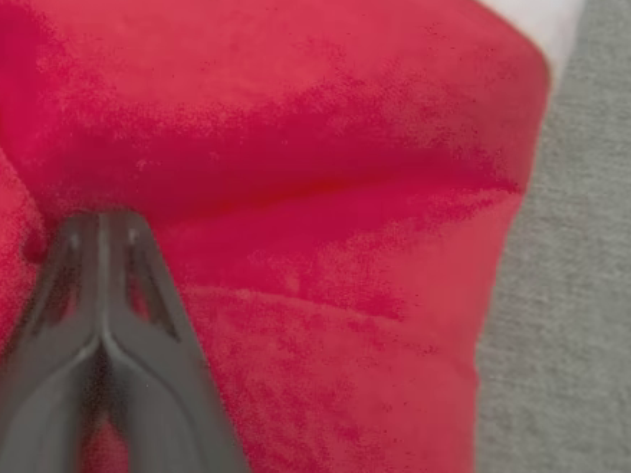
How far is the spot at pixel (403, 130) from where the picture was taken (inches)? ~4.5 inches
Depth reading at the spot at pixel (600, 262) (inches)? ~5.4 inches
What's the distance to the spot at pixel (614, 130) from the camera position (inches)? ~6.1 inches
Estimate the distance between the camera and the spot at pixel (625, 191). In inches, please. ~5.8 inches
